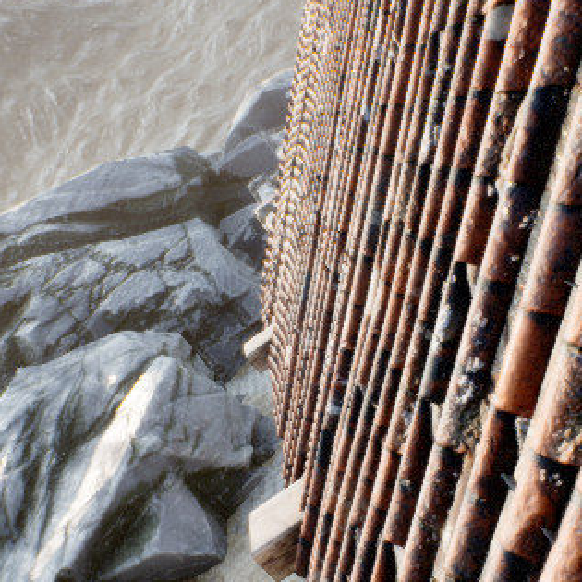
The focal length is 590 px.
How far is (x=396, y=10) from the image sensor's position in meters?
2.76

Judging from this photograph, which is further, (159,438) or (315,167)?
(159,438)

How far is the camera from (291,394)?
175 inches

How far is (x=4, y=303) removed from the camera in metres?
17.4

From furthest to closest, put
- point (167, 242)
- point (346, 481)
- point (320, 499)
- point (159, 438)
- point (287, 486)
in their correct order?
point (167, 242), point (159, 438), point (287, 486), point (320, 499), point (346, 481)

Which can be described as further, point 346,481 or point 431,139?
point 346,481

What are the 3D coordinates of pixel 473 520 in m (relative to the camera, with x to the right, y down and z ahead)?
(0.42, 0.53, 1.31)

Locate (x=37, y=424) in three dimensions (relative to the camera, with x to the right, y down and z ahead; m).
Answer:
(-5.02, 2.70, 11.96)

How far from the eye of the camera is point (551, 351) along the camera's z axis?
46.1 inches

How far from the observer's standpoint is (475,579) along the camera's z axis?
1.33m

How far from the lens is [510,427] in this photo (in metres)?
1.23

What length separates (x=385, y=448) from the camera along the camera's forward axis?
1.90m

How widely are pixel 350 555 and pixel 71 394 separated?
1132cm

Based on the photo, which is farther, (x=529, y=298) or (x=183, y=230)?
(x=183, y=230)

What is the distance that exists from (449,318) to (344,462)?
45.6 inches

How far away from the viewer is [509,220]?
1.32 metres

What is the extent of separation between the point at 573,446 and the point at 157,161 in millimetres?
22771

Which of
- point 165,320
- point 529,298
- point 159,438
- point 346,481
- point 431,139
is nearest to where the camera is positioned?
point 529,298

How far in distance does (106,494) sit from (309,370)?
6865mm

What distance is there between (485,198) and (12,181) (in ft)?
284

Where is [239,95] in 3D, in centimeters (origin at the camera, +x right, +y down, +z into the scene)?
(-490, -1907, 6011)

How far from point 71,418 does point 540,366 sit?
12003 mm

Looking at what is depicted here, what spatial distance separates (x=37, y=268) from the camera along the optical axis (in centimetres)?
1851
